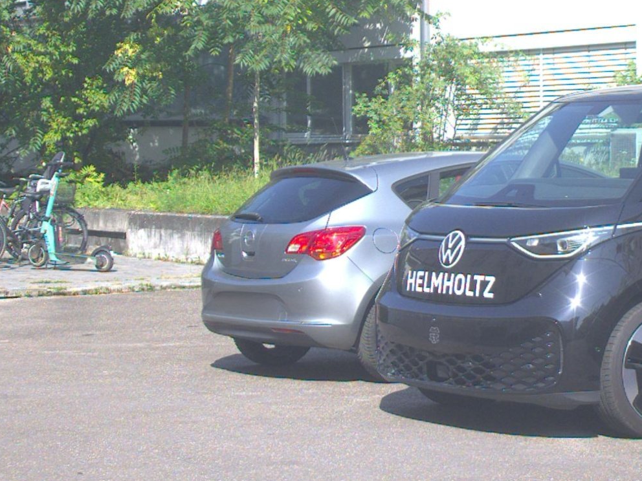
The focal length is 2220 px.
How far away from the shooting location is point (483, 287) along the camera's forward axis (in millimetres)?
11822

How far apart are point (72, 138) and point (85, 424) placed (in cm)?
1819

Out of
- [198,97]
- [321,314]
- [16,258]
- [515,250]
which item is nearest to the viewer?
[515,250]

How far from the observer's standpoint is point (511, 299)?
38.8 feet

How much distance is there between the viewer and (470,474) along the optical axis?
34.9 feet

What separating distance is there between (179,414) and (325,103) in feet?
61.6

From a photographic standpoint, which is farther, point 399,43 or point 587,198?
point 399,43

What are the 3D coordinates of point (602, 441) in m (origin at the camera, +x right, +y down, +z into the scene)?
(1.48, 1.05, 11.65)

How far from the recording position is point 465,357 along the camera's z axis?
11.7 meters

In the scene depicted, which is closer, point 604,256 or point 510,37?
point 604,256

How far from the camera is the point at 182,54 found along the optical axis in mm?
29660

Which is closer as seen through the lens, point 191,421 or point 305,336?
point 191,421

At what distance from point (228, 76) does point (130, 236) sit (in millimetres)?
3432

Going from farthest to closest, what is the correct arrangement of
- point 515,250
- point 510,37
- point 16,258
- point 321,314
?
point 510,37
point 16,258
point 321,314
point 515,250

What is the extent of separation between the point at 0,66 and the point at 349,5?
541 cm

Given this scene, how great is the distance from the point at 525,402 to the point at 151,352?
600 centimetres

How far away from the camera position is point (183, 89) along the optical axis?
29.5 meters

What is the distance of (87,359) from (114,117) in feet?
47.0

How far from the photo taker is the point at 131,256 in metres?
25.1

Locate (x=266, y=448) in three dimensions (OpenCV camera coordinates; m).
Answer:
(-0.28, 1.06, 11.34)

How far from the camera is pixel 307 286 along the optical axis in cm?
1408

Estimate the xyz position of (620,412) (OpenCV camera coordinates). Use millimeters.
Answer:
(1544, 884, 11428)

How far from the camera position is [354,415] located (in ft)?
41.9
